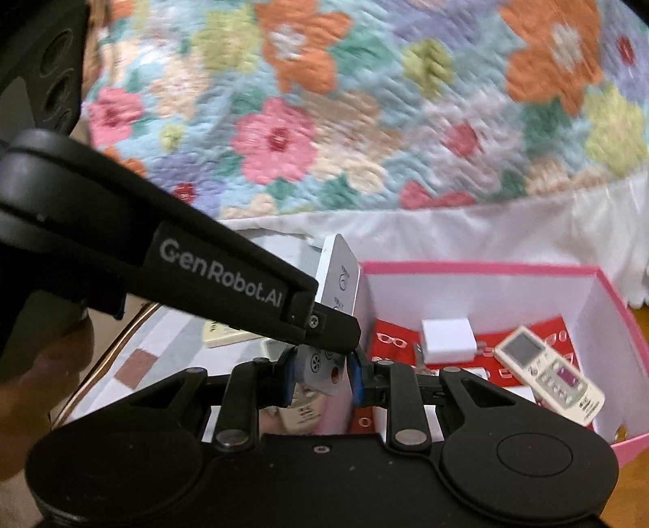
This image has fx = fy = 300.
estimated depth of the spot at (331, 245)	14.5 cm.
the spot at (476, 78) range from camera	22.1 cm.
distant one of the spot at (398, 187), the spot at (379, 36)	The spot at (398, 187).
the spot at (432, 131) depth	29.8 cm.
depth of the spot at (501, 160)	27.4 cm.
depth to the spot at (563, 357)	24.0 cm.
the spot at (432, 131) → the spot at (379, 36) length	12.9 cm.
